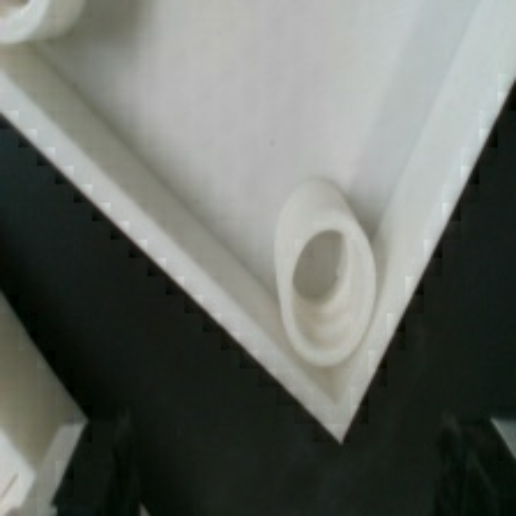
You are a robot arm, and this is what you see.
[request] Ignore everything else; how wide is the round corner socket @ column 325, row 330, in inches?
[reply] 1.3 inches
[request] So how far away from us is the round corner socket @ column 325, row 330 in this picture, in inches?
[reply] 5.3 inches
